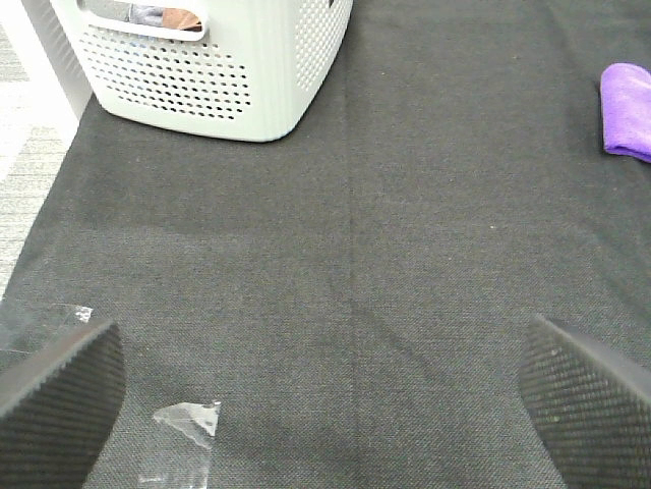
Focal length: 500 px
Relative to the camera, the point at (x=195, y=308) sits at a depth of 16 inches.
Judging by eye, the point at (x=613, y=152) is 20 inches from the camera.
In this image, the depth of the point at (x=564, y=97) is roughly 22 inches.
